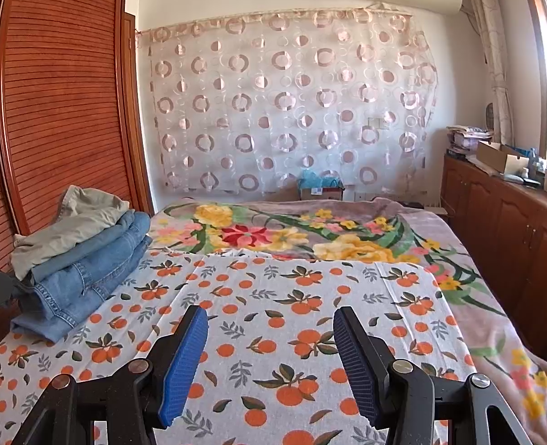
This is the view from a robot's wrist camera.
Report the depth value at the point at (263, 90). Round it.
1.9m.
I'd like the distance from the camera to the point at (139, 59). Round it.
1.9m.
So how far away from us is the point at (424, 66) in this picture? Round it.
1.6m.
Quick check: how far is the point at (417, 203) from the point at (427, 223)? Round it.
0.8m.
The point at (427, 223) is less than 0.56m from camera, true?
No.
